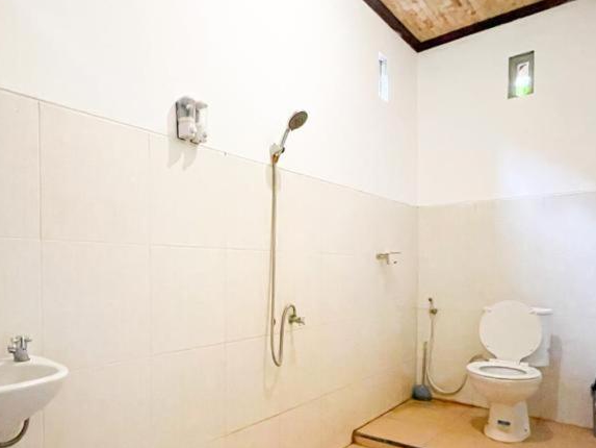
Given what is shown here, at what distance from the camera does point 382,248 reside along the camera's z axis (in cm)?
322

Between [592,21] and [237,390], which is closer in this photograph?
[237,390]

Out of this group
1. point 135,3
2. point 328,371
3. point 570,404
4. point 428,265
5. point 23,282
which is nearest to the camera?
point 23,282

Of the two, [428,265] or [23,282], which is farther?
[428,265]

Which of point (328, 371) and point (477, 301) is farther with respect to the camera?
point (477, 301)

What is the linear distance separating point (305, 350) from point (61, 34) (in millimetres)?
1829

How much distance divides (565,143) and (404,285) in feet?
4.60

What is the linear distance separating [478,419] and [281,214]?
2.16 metres

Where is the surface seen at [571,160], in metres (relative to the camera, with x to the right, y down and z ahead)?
(1.77, -0.38, 3.43)

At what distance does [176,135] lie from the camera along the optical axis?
1.65 m

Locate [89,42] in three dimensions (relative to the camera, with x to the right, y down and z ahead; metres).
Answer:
(-0.71, -0.61, 1.38)

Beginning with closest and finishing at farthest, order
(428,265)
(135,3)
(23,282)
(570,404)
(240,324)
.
(23,282) → (135,3) → (240,324) → (570,404) → (428,265)

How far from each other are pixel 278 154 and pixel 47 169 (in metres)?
1.18

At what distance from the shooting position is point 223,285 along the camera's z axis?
1805 mm

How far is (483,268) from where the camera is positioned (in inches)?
140

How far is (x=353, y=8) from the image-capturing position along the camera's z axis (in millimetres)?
3069

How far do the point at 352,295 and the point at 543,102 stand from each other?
199 cm

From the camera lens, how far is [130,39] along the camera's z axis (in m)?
1.52

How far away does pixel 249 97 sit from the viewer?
2.08 m

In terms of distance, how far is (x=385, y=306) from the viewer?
3.20 metres

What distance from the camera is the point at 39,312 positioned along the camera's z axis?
1.12 metres

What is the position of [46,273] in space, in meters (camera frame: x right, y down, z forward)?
(-0.78, 0.15, 1.15)

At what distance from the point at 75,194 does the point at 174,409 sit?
0.91 metres
